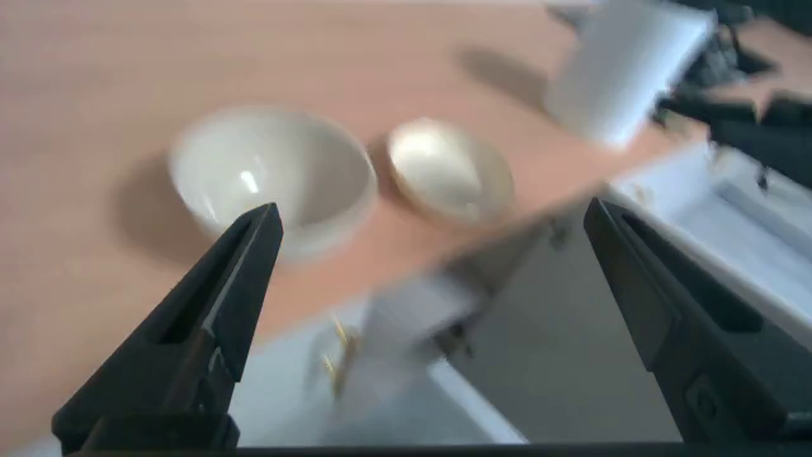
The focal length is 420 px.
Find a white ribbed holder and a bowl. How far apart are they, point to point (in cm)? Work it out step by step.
White ribbed holder: pixel (643, 38), depth ≈ 50.5 cm
Bowl: pixel (452, 173), depth ≈ 46.9 cm
Offset across the image ≈ 29.5 cm
Depth offset = 50.5 - 46.9 = 3.6 cm
Total distance = √(offset across the image² + depth offset²) = √(29.5² + 3.6²) = 29.7 cm
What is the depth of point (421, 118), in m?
0.52
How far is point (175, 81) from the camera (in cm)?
43.2
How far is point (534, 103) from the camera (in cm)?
64.0
